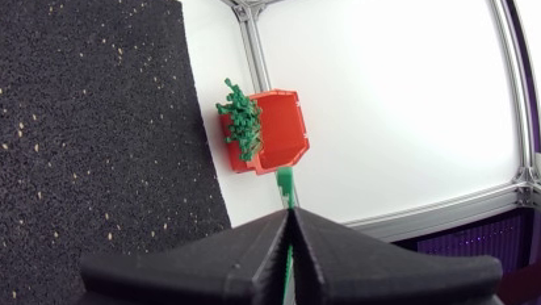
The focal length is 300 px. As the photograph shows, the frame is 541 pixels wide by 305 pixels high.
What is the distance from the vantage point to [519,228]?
208.9cm

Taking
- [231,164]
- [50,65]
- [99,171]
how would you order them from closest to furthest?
1. [50,65]
2. [99,171]
3. [231,164]

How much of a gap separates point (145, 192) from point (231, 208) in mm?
244

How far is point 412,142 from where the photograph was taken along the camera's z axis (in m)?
0.768

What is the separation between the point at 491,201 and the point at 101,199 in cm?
93.2

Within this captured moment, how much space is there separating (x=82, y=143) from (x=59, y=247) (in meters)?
0.099

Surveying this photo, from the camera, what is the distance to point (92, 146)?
0.837 ft

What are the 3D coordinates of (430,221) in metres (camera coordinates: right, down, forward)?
(0.457, 0.207, 0.759)

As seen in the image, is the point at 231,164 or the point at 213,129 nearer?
the point at 213,129

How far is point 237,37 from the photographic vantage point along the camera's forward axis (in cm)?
75.6

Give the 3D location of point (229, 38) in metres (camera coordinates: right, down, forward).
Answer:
(-0.106, -0.280, 0.697)

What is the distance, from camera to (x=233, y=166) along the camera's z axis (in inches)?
22.91

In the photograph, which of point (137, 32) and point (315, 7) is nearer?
point (137, 32)

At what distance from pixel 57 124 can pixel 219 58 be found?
1.492ft

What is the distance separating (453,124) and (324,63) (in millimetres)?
409

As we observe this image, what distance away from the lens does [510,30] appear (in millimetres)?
595

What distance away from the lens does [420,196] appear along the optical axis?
79.1cm

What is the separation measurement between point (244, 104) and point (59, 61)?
11.02 inches

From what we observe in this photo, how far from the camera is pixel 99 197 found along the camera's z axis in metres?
0.252

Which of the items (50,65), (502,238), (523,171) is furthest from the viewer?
(502,238)

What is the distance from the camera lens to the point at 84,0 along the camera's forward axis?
251mm

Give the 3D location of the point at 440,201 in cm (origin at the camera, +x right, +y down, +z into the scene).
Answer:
(50.0, 15.4, 77.3)

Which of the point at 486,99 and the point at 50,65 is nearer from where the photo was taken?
the point at 50,65
